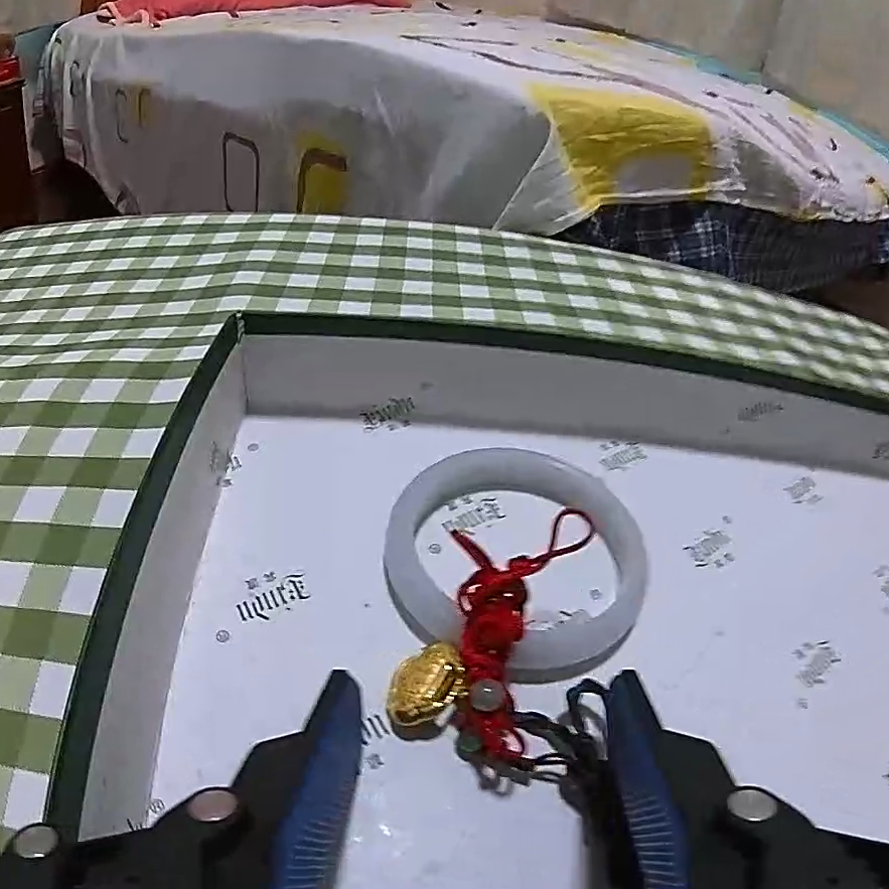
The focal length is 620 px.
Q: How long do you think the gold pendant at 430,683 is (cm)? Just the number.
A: 2.3
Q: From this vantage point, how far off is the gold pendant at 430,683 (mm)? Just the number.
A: 129
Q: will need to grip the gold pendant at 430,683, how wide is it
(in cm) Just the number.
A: 1.5
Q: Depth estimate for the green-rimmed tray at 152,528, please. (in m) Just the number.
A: 0.120
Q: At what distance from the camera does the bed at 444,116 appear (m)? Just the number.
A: 0.370
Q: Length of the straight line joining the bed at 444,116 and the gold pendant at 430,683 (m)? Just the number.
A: 0.407
